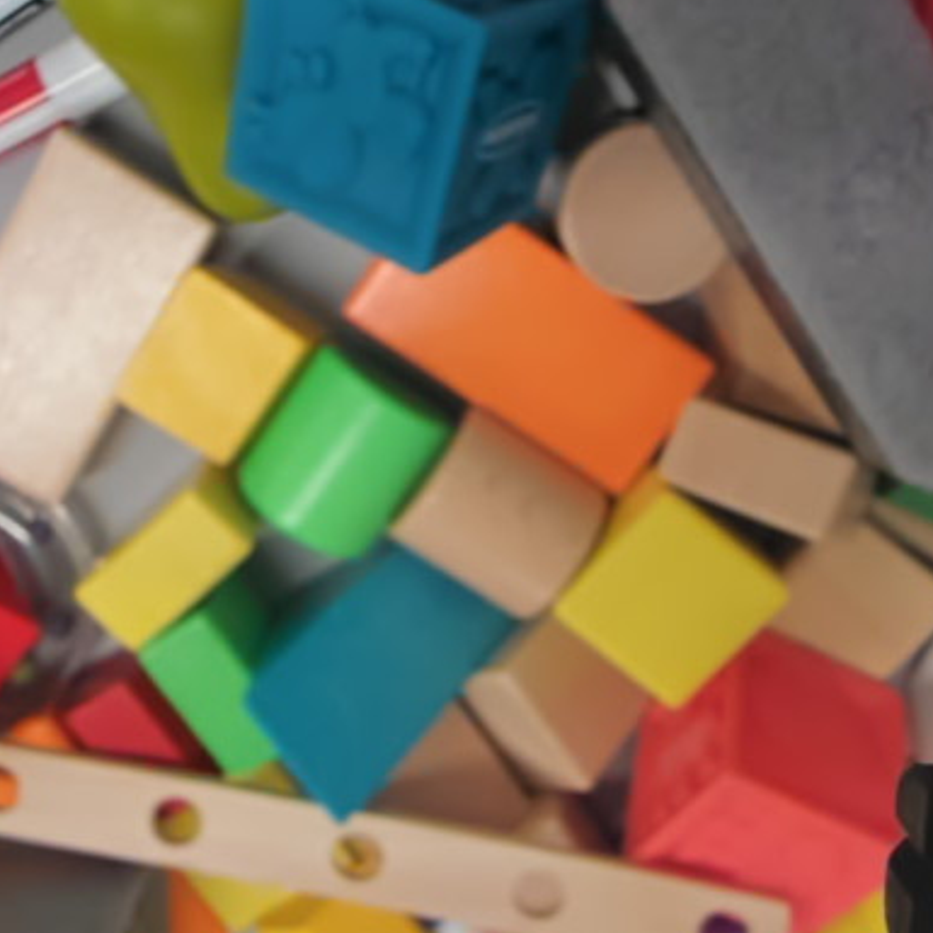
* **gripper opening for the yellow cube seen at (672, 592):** 5 cm
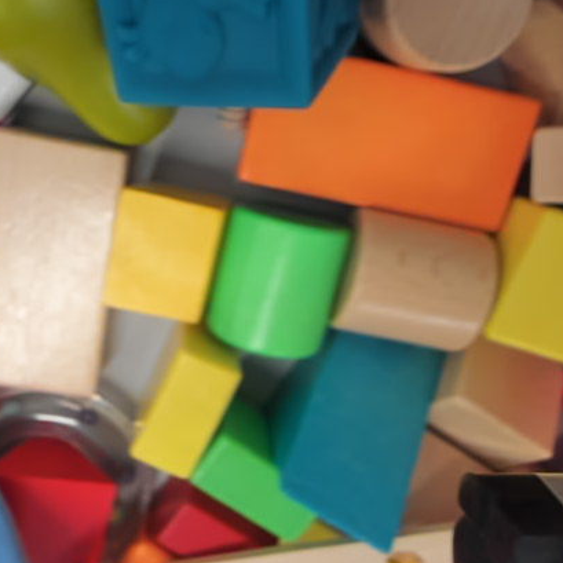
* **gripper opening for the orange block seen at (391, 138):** 4 cm
